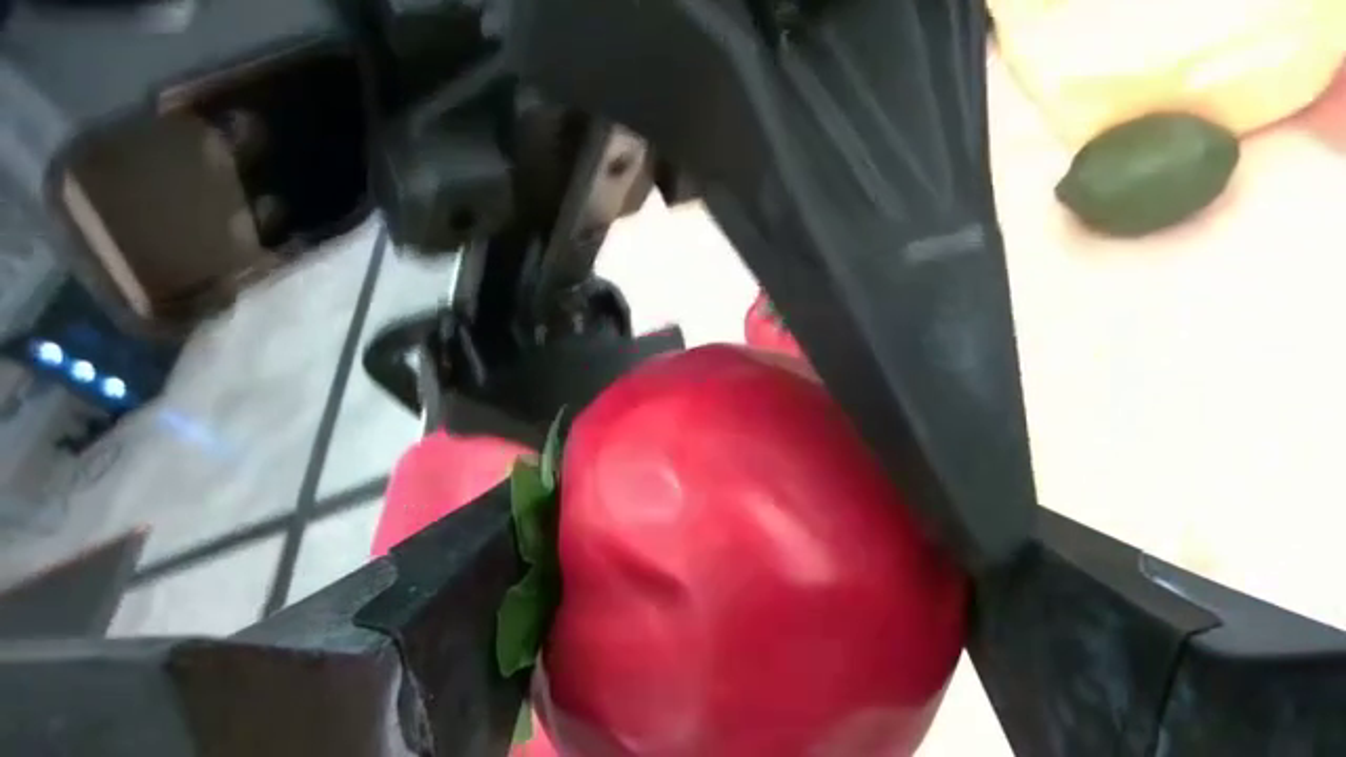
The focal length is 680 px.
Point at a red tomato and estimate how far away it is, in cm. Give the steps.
Location: (753, 640)
Edge pixels: (560, 550), (939, 550)
Apparent size = 939 - 560 = 379 px
Real size ≈ 4.6 cm
Distance = focal length · real size / apparent size = 680 · 4.6 / 379 = 8.3 cm
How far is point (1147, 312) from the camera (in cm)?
33.1
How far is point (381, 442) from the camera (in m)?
1.913
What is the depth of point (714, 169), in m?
0.077
